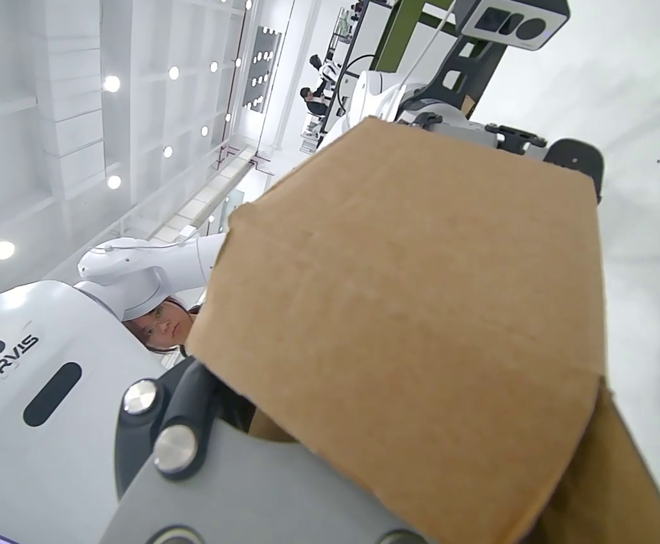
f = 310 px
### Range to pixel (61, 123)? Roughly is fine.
122 inches

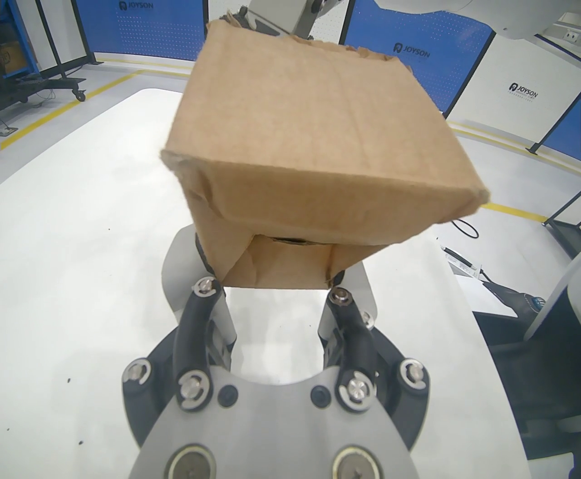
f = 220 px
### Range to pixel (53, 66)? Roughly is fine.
77 inches

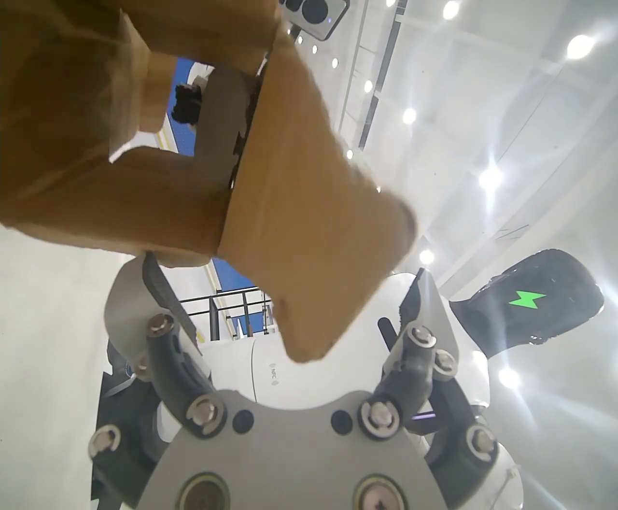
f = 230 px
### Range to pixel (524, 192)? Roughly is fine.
121 inches

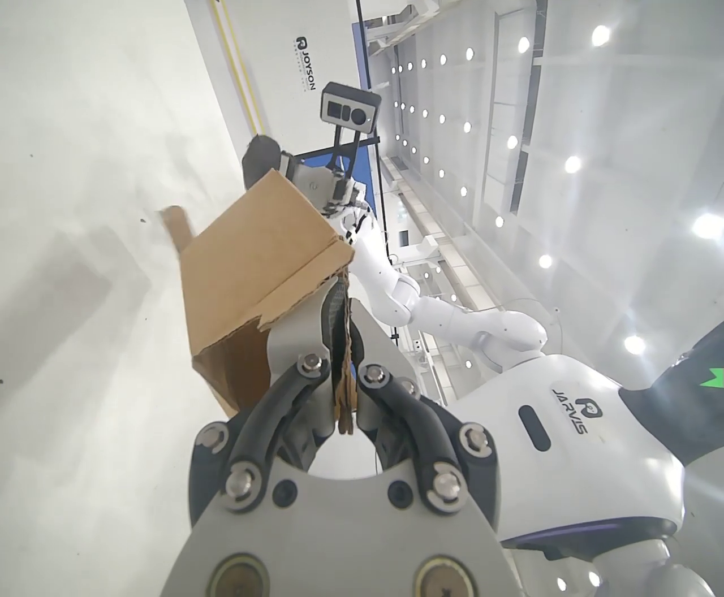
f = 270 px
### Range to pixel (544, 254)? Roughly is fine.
178 inches

